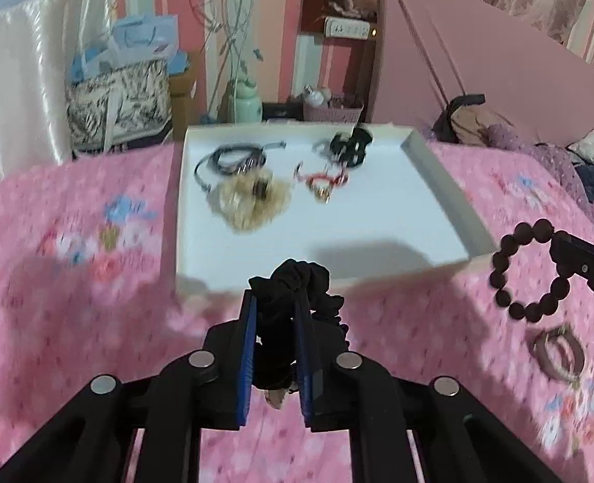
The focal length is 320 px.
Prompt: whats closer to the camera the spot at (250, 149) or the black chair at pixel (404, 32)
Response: I don't see any black chair in this image.

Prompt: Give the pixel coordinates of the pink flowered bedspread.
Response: (67, 305)

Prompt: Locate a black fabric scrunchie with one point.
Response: (300, 277)

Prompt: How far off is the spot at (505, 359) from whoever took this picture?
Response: 25.5 cm

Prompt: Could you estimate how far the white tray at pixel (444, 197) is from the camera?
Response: 38.3 cm

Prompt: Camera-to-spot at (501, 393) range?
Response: 23.2 cm

